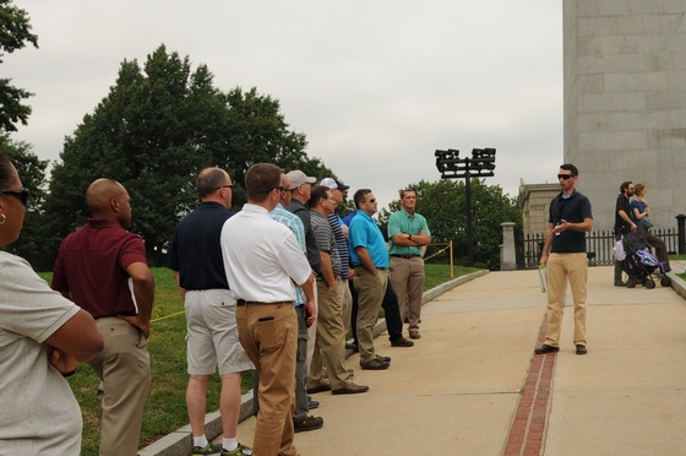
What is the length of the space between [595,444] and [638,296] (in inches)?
356

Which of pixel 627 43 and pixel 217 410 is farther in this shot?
pixel 627 43

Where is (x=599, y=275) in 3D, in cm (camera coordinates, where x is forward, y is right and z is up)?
(2004, 576, -106)

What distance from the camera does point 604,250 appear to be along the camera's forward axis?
87.6 ft

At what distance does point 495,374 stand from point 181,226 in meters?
3.88

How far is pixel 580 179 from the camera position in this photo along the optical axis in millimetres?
27242

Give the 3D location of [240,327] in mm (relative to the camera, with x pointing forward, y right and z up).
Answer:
(5562, -622, -613)

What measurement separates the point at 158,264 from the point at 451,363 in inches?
1503

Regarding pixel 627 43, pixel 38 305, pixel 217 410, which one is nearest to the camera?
pixel 38 305

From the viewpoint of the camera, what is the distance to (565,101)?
32570 mm

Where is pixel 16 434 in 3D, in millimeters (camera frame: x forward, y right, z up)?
(2516, -894, -568)

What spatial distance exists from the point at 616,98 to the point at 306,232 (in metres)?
21.9

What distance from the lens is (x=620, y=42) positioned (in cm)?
2719

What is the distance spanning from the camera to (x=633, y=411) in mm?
6987

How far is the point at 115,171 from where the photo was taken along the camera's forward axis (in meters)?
47.5

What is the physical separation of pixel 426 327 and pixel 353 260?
3501 mm

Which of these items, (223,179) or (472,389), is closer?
(223,179)

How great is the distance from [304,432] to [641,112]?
74.6ft

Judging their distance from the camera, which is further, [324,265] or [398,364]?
[398,364]

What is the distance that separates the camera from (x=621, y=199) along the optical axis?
15477 mm

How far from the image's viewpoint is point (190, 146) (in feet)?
162

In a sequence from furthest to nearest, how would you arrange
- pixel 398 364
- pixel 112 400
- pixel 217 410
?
pixel 398 364 → pixel 217 410 → pixel 112 400

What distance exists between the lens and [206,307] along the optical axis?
6.12 metres
